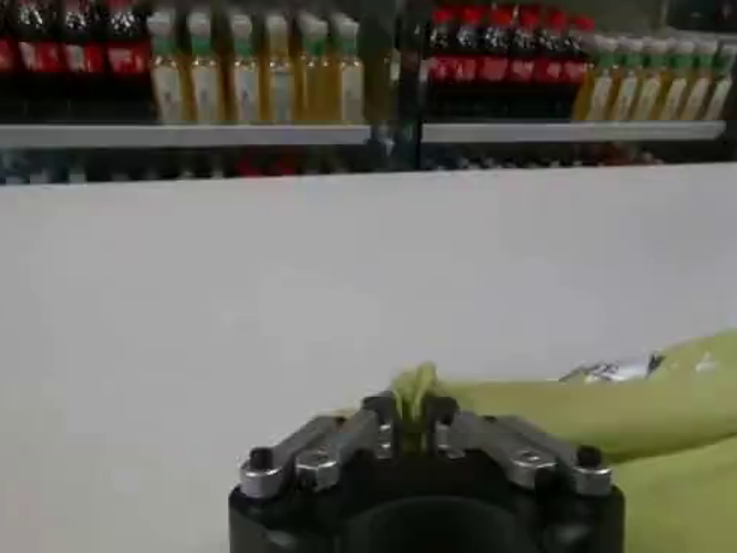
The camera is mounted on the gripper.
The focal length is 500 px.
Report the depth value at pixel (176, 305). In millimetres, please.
Somewhere near 348 mm.
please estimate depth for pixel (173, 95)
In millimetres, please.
The camera is 980 mm from pixel (173, 95).
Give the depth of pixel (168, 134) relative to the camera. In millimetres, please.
985 mm.
